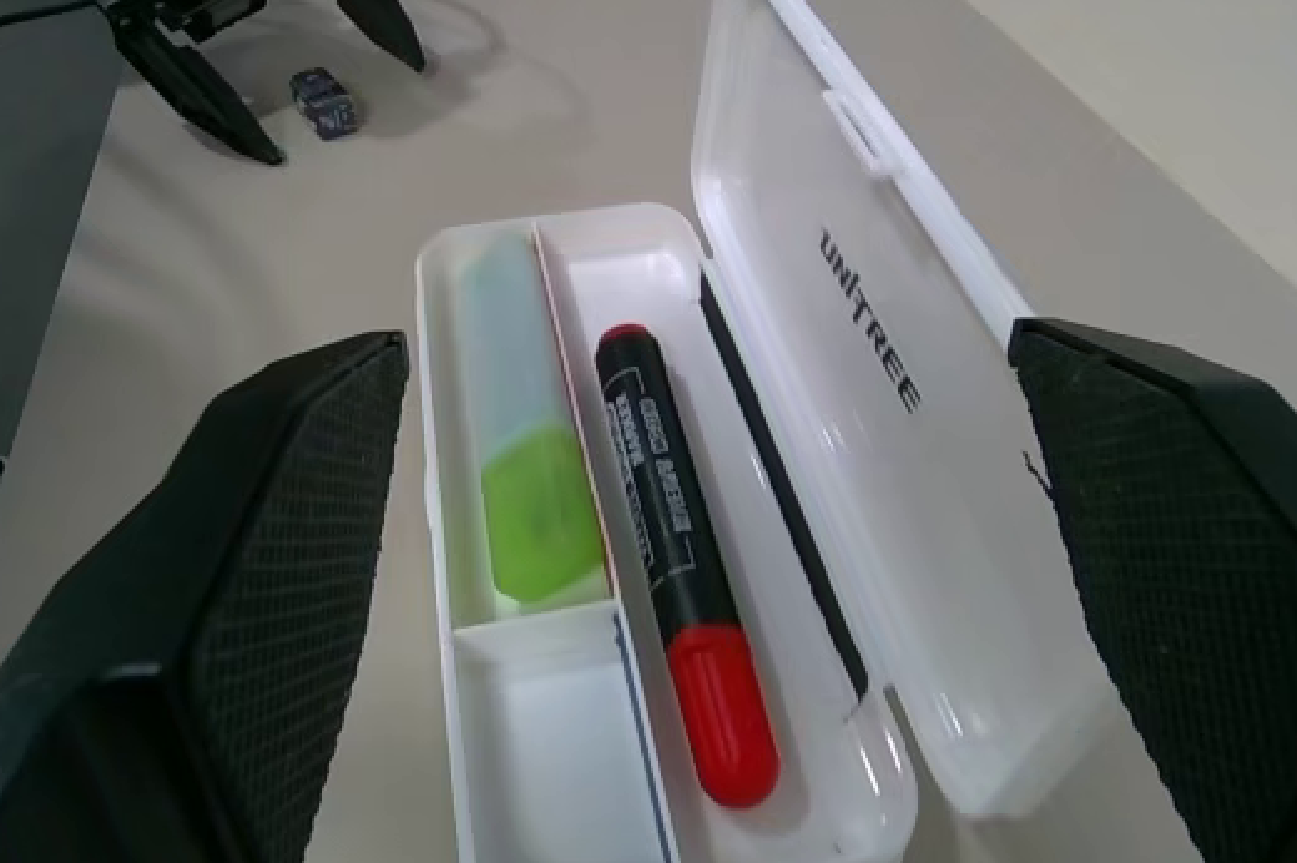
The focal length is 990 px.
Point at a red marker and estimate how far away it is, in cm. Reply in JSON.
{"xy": [704, 642], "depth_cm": 19.7}
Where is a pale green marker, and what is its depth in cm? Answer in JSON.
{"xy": [544, 537], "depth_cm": 22.2}
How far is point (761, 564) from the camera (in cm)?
22.5
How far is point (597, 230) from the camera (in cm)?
31.1
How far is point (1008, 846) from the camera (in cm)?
17.9
